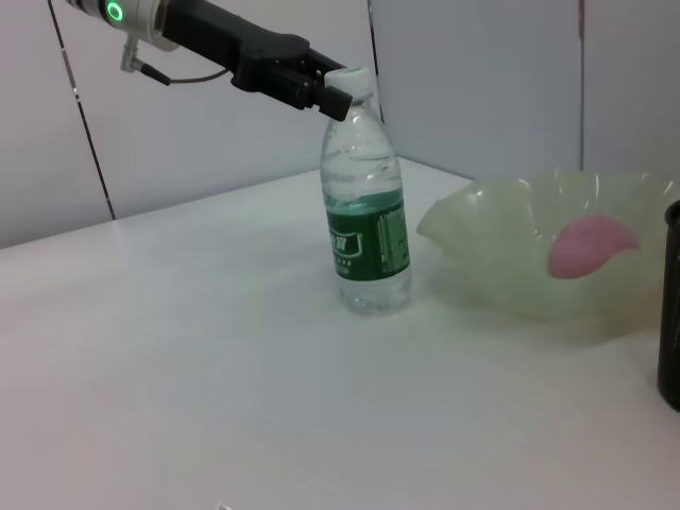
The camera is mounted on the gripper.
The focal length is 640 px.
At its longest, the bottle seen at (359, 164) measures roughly 181 mm.
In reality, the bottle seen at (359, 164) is 55 mm wide.
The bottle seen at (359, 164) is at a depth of 443 mm.
